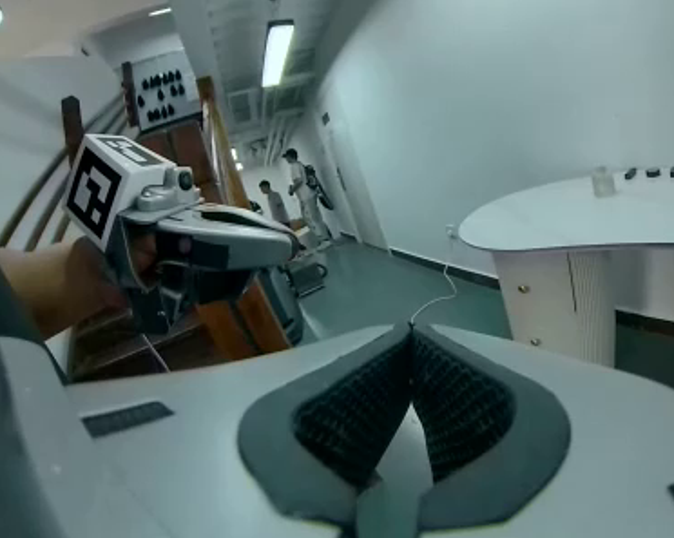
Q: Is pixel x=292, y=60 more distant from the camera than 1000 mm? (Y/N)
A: Y
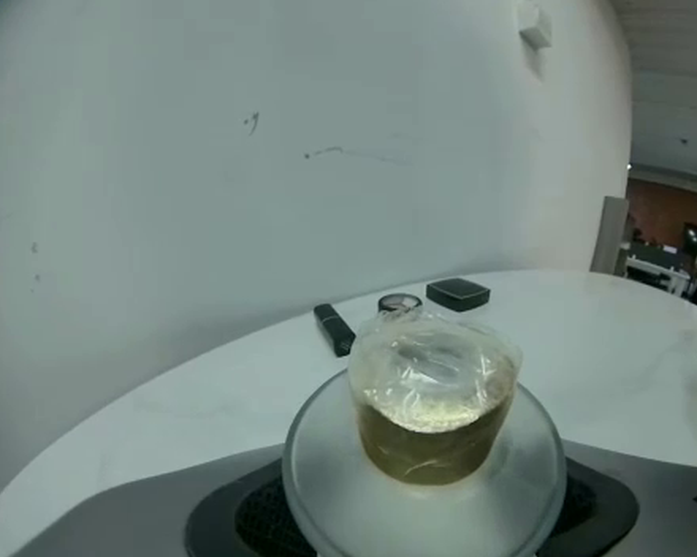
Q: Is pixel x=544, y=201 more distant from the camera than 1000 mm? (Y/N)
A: N
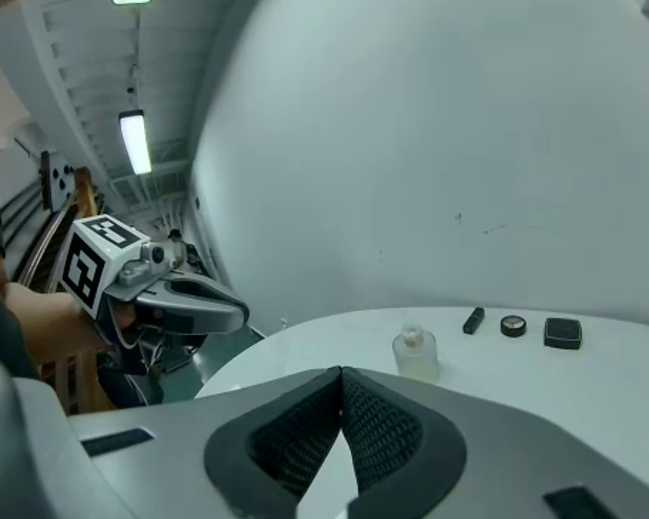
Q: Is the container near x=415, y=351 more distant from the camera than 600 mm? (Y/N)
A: N
